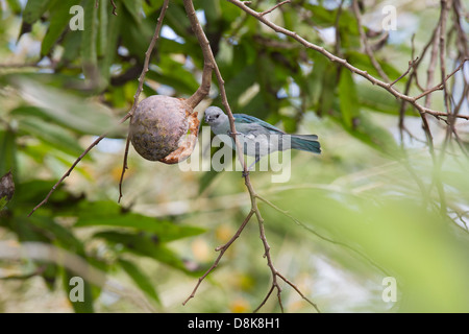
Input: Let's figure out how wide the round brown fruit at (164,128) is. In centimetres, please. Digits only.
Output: 8.8
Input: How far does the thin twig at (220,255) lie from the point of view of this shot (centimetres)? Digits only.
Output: 103.8
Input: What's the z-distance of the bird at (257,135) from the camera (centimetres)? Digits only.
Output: 103.6
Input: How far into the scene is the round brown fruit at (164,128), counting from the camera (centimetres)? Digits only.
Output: 97.6
